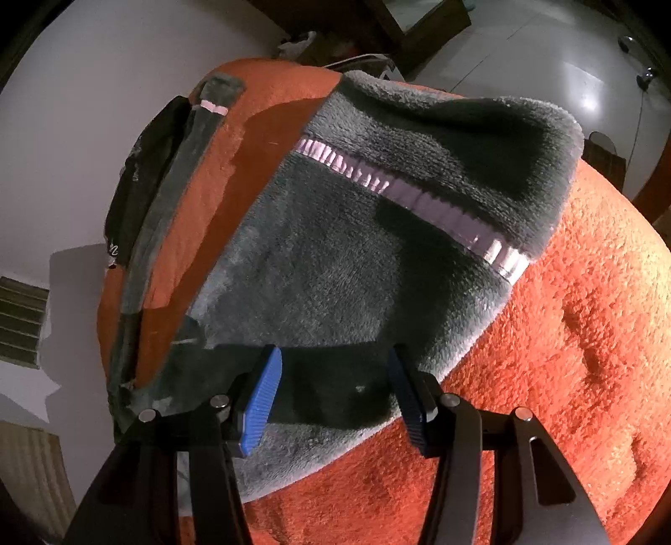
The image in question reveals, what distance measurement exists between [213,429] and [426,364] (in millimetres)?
95

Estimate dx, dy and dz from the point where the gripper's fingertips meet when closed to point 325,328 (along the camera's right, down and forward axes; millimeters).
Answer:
(-6, -10, 17)

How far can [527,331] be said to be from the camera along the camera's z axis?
0.324 feet

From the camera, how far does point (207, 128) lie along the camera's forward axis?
329 mm

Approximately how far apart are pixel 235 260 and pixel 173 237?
24.4 centimetres

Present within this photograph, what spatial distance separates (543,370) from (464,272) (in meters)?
0.07

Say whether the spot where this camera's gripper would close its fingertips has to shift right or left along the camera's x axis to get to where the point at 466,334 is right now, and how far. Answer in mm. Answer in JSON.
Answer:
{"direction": "right", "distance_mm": 60}

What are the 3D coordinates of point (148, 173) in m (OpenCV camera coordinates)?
(-0.484, -0.286, 0.503)

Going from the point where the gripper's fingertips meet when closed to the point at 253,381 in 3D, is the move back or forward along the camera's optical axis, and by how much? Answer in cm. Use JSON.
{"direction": "back", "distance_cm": 3.9}

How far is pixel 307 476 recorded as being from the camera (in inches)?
6.01

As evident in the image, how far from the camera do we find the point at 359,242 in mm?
143

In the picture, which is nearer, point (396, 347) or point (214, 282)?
point (396, 347)

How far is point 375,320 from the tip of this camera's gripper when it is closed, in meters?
0.03

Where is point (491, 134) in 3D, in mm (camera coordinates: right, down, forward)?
(79, -74, 95)

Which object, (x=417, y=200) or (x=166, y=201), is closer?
(x=417, y=200)

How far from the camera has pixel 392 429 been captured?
13.0 centimetres

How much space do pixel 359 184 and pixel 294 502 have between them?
247 millimetres

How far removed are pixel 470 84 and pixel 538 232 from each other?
84.4cm

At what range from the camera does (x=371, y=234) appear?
140 millimetres

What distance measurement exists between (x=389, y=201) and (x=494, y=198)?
57 millimetres

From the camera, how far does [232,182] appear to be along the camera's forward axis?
26.8cm

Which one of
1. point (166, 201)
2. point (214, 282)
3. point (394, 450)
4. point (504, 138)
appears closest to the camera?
point (504, 138)

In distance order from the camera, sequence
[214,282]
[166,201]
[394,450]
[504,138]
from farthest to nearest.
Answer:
1. [166,201]
2. [214,282]
3. [394,450]
4. [504,138]

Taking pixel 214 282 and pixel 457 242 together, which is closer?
pixel 457 242

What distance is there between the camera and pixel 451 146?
0.357 feet

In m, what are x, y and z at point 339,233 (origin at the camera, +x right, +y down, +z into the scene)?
(0.004, -0.029, 0.151)

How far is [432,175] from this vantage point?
115 mm
